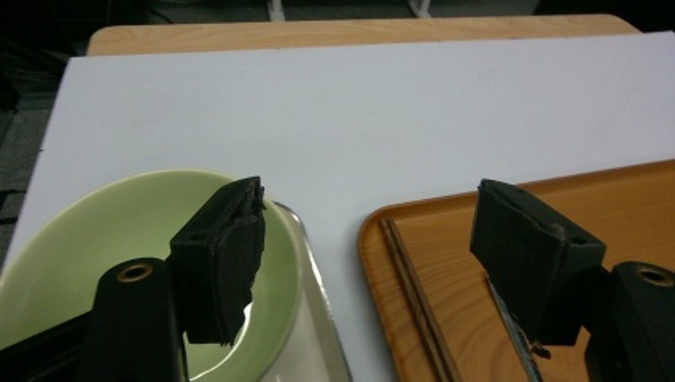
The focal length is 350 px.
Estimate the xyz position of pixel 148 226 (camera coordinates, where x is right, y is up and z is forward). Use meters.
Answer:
(-0.103, -0.019, 0.187)

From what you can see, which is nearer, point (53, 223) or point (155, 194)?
point (53, 223)

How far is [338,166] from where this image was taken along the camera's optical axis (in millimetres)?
281

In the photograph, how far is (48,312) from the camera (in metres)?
0.15

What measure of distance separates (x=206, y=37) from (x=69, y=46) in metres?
1.08

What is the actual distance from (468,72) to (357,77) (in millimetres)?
132

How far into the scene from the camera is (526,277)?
0.261 ft

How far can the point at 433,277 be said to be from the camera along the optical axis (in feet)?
0.75

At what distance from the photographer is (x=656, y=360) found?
0.160 feet

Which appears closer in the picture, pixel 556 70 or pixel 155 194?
pixel 155 194

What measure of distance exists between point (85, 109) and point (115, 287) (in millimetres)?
297

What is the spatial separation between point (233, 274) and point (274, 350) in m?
0.07

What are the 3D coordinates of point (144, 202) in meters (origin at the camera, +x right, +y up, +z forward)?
(-0.101, -0.006, 0.180)

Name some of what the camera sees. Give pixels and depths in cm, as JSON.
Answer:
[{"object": "wooden tray", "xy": [621, 198], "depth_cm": 29.1}, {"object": "bowl", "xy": [120, 231], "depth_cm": 17.8}]

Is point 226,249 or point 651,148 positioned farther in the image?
point 651,148

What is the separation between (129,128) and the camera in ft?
0.92

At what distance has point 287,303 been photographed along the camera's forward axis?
0.15 meters

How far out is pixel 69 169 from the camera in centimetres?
25.1
